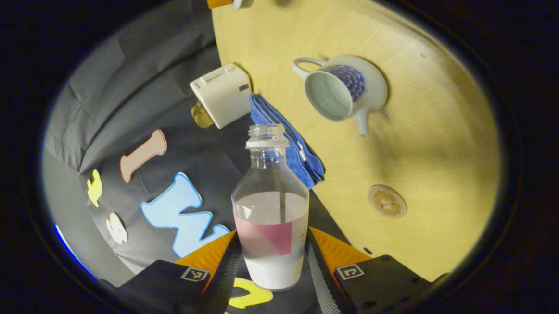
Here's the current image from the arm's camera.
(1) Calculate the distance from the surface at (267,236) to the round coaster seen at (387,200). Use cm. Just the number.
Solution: 28.2
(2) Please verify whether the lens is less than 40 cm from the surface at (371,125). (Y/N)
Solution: Y
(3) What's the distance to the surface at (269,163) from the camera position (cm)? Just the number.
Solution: 10.7
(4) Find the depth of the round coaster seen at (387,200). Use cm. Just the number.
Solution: 24.9
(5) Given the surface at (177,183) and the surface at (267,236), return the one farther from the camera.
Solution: surface at (177,183)
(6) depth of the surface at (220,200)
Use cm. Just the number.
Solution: 50.7
